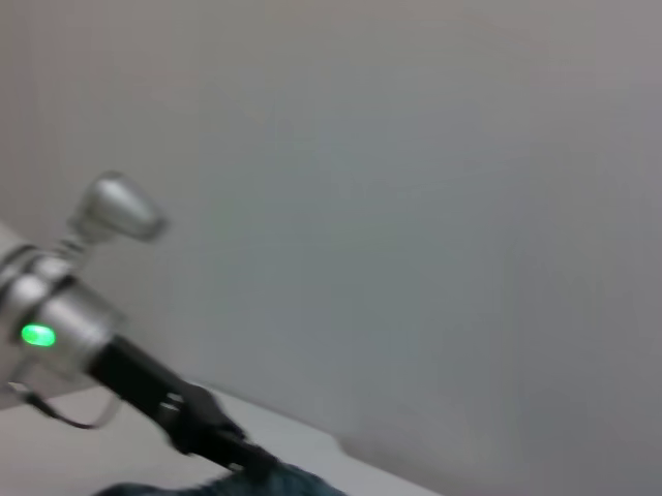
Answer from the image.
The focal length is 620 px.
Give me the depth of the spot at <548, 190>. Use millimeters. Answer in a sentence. The spot at <548, 190> has a depth from the camera of 472 mm.
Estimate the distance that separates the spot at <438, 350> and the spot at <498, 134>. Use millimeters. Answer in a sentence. As the crow flies, the spot at <438, 350> to the spot at <498, 134> is 195 mm.
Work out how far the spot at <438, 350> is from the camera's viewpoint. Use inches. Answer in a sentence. The range from the camera to the spot at <438, 350> is 22.0 in.
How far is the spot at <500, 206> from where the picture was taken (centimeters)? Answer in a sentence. In camera coordinates, the spot at <500, 206> has a depth of 50.2 cm.
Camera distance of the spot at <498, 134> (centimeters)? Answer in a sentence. Measured from the camera, the spot at <498, 134> is 49.7 cm away.
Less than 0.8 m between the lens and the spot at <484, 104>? Yep
